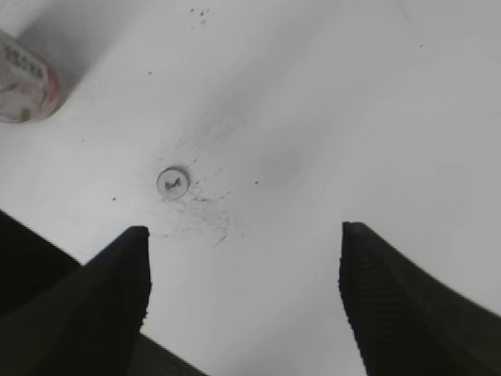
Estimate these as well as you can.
camera-to-bottle at [30, 93] distance: 28 centimeters
the bottle at [30, 93] sideways correction: Left: 16 centimeters
